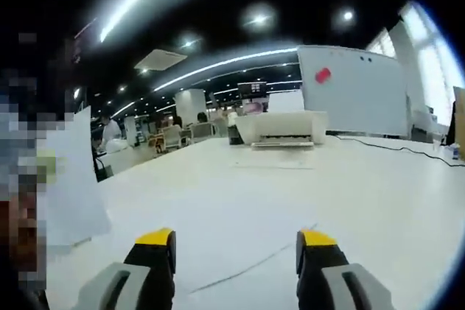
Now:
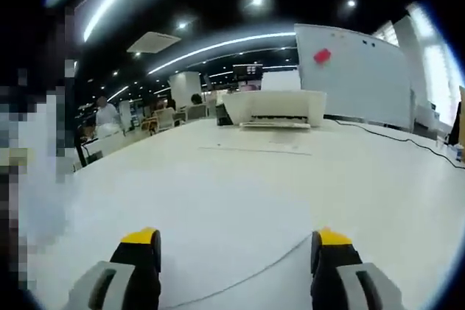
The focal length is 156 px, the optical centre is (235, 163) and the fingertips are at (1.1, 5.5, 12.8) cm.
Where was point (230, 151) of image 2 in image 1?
[241, 169]
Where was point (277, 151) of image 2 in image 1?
[284, 167]
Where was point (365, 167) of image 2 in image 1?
[362, 177]
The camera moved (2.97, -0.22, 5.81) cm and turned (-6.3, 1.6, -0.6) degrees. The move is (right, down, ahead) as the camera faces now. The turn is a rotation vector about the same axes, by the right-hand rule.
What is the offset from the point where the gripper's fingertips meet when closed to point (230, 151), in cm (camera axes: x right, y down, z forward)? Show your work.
In image 1: (241, 169)
Lens distortion: small
With the camera's turn undone = (241, 169) rotated by (6.3, -1.6, 0.6) degrees = (237, 152)
Parallax in x = 237 - 230 = 7 px, too small to triangulate
Depth by eye ≈ 35.7 cm
Right of the camera ≈ -1.2 cm
Down from the camera ≈ -2.9 cm
From the fingertips = (right, down, depth) - fingertips = (-1.2, -2.9, 35.7) - (1.1, 5.5, 12.8) = (-2.3, -8.4, 22.9) cm
Between the fingers? no
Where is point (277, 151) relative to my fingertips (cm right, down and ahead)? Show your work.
In image 1: (284, 167)
Lens distortion: small
With the camera's turn undone = (284, 167) rotated by (6.3, -1.6, 0.6) degrees = (279, 150)
Parallax in x = 279 - 277 = 2 px, too small to triangulate
Depth by eye ≈ 32.9 cm
Right of the camera ≈ 9.1 cm
Down from the camera ≈ -2.7 cm
From the fingertips = (right, down, depth) - fingertips = (9.1, -2.7, 32.9) - (1.1, 5.5, 12.8) = (8.0, -8.2, 20.1) cm
Between the fingers? no
